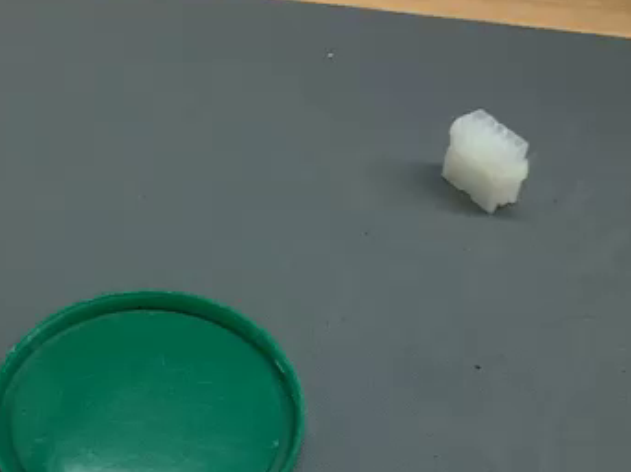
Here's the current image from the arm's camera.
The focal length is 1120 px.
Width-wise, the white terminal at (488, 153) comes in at 0.030 m.
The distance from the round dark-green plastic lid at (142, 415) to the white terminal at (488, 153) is 0.151 m.
